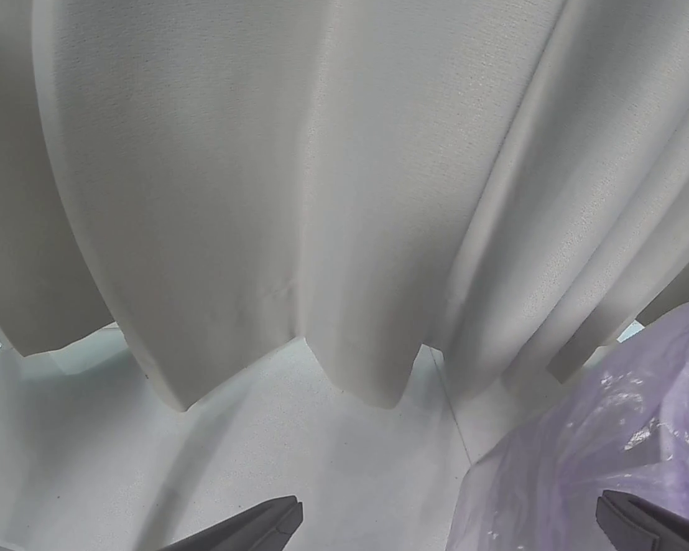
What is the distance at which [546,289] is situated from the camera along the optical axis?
230 mm

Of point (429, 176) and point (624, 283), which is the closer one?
point (429, 176)

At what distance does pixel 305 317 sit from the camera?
13.68 inches

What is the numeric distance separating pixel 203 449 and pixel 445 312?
29.4cm

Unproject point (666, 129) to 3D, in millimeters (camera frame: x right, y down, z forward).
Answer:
(198, -112, 138)

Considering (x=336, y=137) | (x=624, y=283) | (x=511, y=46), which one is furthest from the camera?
(x=624, y=283)

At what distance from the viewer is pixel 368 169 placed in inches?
8.02

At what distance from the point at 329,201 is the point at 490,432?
1.013ft

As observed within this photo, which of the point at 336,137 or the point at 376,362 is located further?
the point at 376,362

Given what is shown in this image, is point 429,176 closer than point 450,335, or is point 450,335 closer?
point 429,176

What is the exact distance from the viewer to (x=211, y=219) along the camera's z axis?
230 millimetres

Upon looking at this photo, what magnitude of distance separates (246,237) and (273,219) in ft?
0.08

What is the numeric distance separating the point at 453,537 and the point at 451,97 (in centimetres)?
35.3

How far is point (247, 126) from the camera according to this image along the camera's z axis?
20.9 centimetres

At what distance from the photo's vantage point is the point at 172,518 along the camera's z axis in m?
0.24

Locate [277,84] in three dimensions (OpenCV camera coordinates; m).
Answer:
(-0.048, -0.122, 0.202)

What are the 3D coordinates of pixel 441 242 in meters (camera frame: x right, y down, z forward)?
(0.058, -0.021, 0.191)

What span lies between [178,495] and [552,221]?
1.319 ft

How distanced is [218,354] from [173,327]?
0.07m

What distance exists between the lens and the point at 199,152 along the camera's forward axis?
0.20 meters

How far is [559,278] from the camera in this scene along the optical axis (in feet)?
0.73

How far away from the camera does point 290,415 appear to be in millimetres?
331

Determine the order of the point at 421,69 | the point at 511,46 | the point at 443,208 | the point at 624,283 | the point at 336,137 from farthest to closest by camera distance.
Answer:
1. the point at 624,283
2. the point at 336,137
3. the point at 443,208
4. the point at 421,69
5. the point at 511,46
